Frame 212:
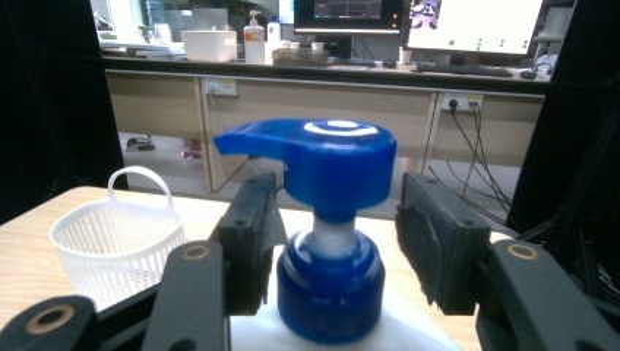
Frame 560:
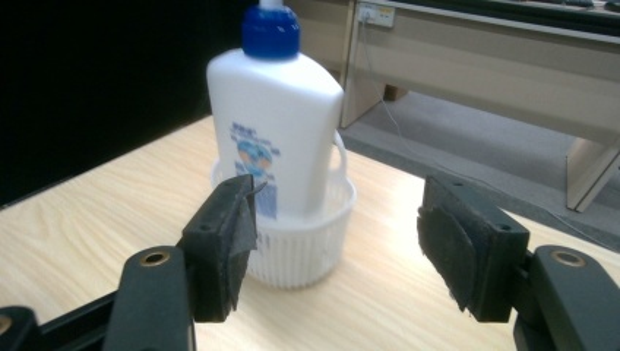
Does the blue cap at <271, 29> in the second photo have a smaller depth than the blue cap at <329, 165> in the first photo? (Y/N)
N
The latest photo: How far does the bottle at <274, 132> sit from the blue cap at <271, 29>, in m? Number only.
0.06
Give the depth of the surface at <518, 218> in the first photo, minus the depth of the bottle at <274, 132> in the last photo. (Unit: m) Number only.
1.10
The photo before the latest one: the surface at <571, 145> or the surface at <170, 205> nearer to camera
surface at <170, 205>
